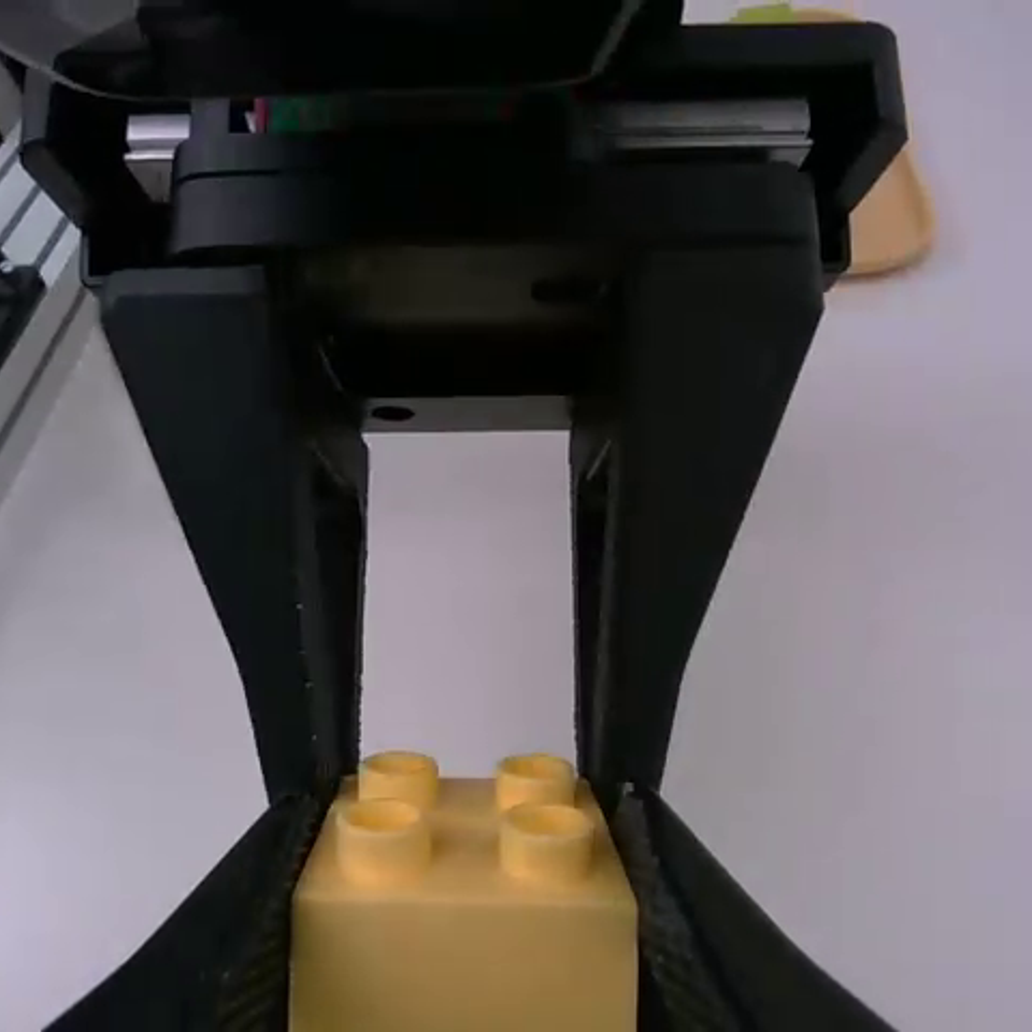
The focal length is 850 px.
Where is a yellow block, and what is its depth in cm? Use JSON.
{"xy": [450, 914], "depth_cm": 7.6}
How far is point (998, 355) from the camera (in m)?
0.37
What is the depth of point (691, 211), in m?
0.09
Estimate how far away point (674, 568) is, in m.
0.09
